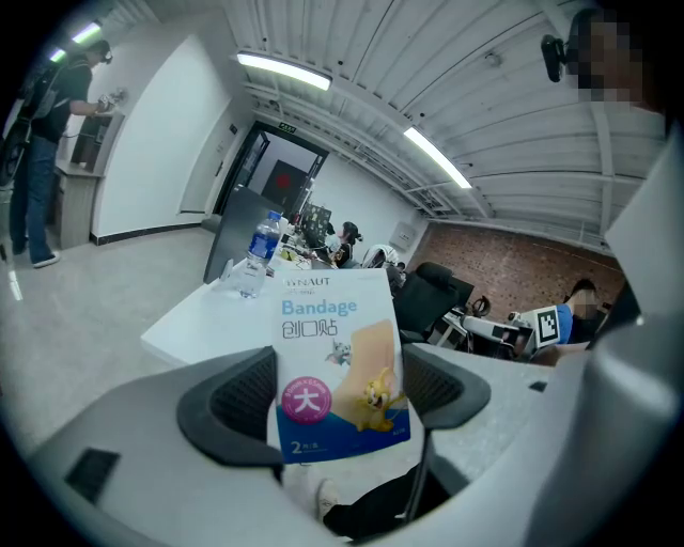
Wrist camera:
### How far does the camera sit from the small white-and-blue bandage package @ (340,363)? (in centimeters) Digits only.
8.1

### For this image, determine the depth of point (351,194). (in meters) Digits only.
3.539

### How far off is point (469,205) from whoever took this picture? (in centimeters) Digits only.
273.8

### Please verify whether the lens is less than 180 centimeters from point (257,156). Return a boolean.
false

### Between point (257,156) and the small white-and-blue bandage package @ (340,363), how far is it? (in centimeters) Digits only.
444.6

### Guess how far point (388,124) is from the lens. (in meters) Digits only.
1.843

